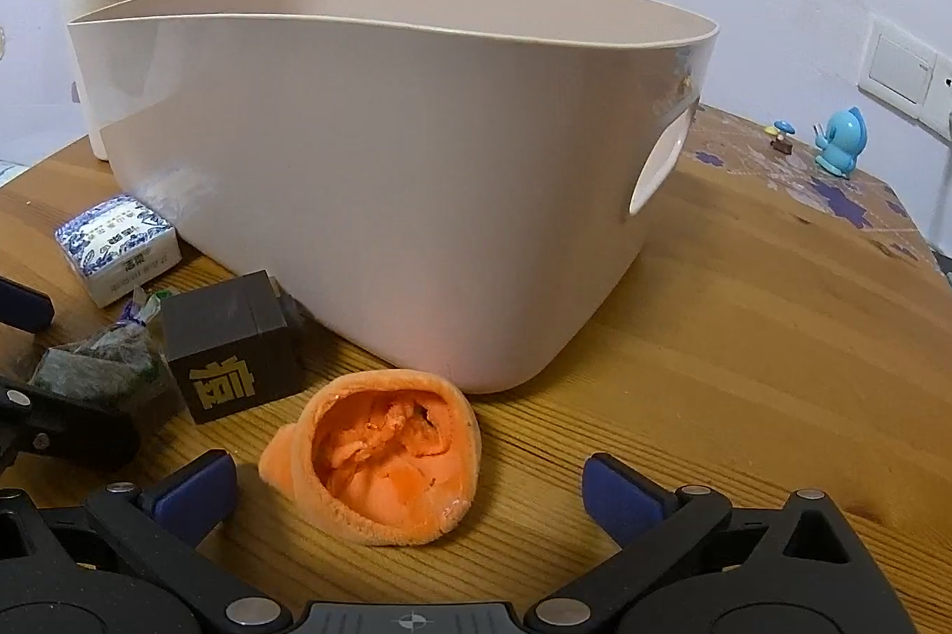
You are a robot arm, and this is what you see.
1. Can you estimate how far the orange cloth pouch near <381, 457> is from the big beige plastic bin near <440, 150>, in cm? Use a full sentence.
From the big beige plastic bin near <440, 150> to the orange cloth pouch near <381, 457> it is 8.1 cm.
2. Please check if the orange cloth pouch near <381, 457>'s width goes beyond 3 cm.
yes
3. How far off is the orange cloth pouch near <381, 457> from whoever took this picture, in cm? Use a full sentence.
The estimated depth of the orange cloth pouch near <381, 457> from the camera is 13.9 cm.
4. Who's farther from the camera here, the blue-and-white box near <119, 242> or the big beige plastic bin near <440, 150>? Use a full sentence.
Looking at the blue-and-white box near <119, 242> and the big beige plastic bin near <440, 150>, the one further back is the blue-and-white box.
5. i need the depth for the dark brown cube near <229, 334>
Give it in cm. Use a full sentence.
From the viewpoint of this photo, the dark brown cube near <229, 334> is 14.7 cm away.
